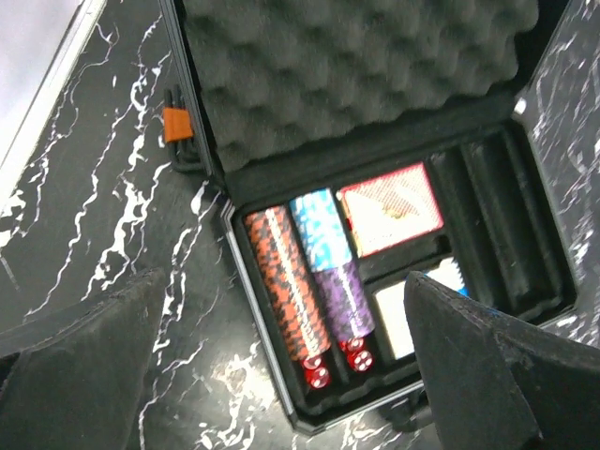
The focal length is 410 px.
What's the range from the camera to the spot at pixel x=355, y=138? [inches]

~14.1 in

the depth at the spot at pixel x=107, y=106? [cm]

~36.7 cm

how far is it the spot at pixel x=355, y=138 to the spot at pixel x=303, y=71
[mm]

~85 mm

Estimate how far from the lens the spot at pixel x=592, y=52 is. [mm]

~500 mm

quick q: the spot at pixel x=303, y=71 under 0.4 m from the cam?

yes

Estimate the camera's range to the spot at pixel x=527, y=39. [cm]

~36.7 cm

